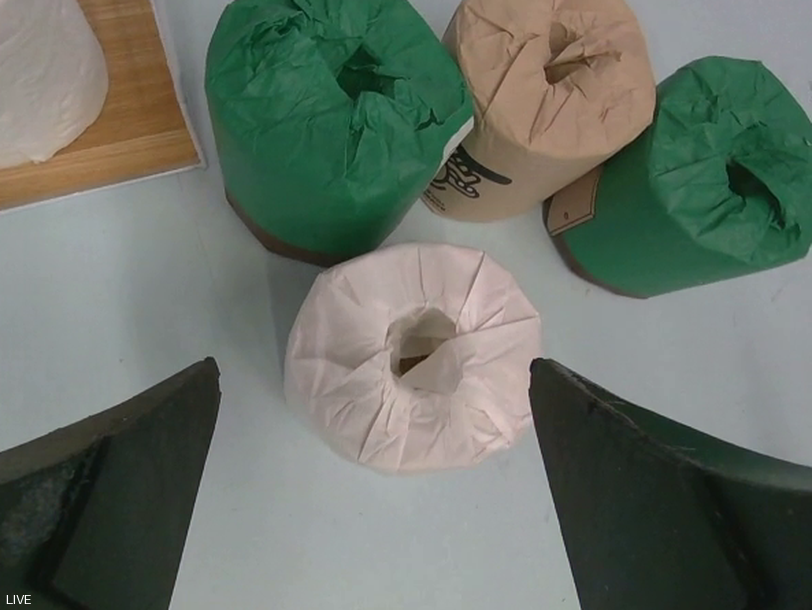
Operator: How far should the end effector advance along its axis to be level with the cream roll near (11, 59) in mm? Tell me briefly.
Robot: 143 mm or so.
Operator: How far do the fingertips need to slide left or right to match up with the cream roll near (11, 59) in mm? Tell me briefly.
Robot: My estimate is 152 mm to the left.
